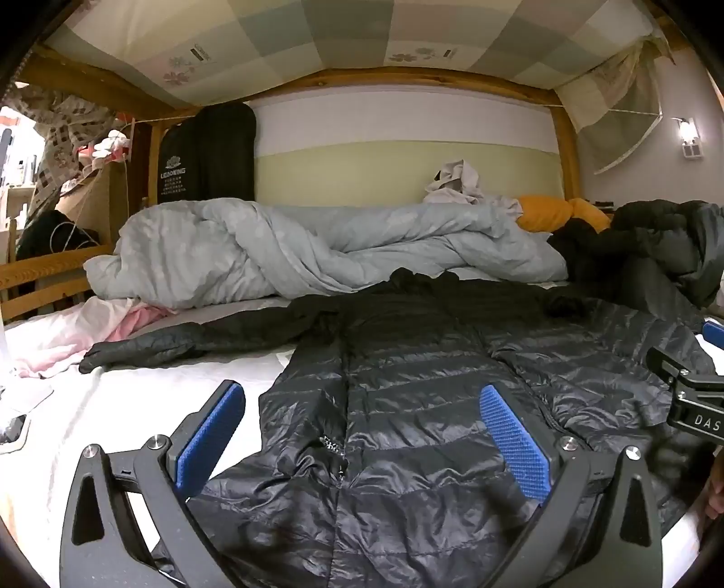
### the orange pillow at [557, 213] or the crumpled pale grey duvet at [294, 253] nearer to camera
the crumpled pale grey duvet

### How much distance separates the camera from the point at [484, 232]? Report lengths in centimetres.
72.6 centimeters

### How do the point at [388, 70] and the white bed sheet at [150, 389] compare, which is closer to the camera?
the white bed sheet at [150, 389]

